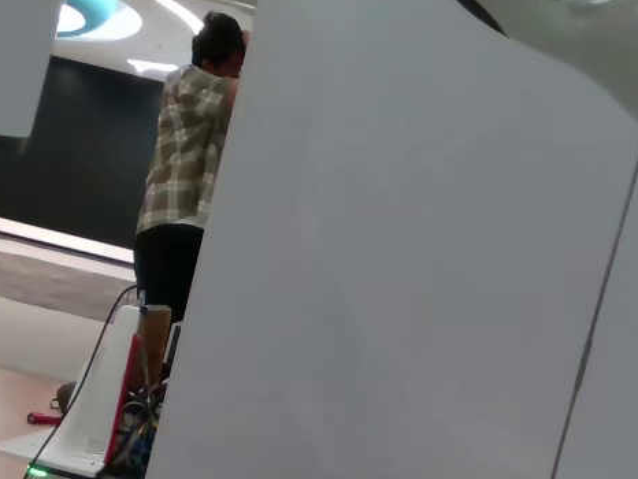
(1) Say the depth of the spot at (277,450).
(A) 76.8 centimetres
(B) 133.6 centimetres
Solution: A
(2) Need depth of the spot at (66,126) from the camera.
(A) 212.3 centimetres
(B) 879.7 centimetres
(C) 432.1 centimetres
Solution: C
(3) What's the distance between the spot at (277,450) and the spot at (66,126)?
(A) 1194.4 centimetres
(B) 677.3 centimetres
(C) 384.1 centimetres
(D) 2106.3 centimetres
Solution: C
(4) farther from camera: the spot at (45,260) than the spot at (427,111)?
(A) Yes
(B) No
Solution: A
